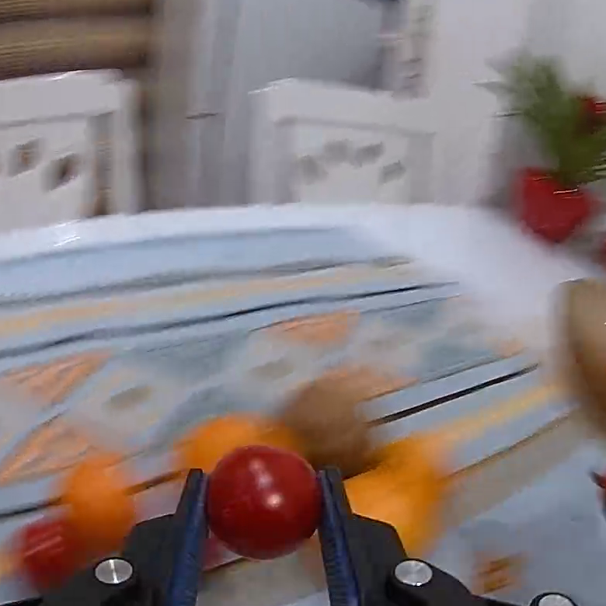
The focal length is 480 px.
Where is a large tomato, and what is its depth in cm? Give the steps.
Position in the image: (262, 489)
Edges: (264, 446), (264, 558)
Apparent size = 558 - 446 = 112 px
True size ≈ 2.7 cm
Distance from the camera = focal length × true size / apparent size = 480 × 2.7 / 112 = 11.6 cm
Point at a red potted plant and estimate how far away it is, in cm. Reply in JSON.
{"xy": [590, 138], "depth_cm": 59.0}
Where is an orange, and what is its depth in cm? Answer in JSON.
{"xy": [98, 499], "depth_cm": 19.7}
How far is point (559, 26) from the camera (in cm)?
61.2
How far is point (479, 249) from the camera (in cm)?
62.7
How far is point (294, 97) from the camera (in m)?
0.657
